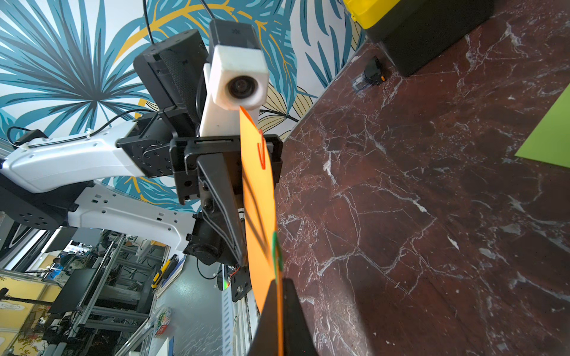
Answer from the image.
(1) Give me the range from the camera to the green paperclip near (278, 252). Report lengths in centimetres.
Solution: 8.5
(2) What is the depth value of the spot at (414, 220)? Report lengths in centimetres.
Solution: 26.9
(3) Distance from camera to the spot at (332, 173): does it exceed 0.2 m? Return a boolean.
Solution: true
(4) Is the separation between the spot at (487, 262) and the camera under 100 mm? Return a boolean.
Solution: false
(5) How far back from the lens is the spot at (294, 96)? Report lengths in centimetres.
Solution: 66.8
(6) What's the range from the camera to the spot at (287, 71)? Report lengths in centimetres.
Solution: 62.5
